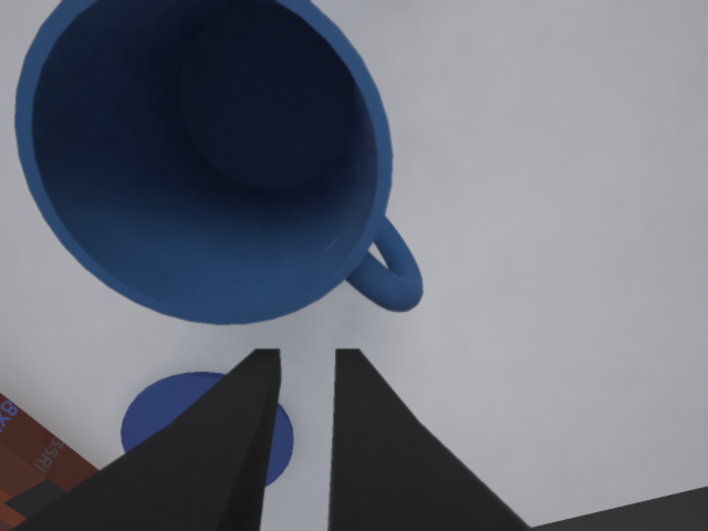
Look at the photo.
The mug near (x=212, y=156) has a depth from the camera of 19 centimetres.
The point at (x=684, y=315) is at a depth of 24 centimetres.
The range from the camera to the point at (x=696, y=237) is 22 centimetres.
Comparing the point at (x=3, y=112) and the point at (x=125, y=423), the more distant object is the point at (x=125, y=423).
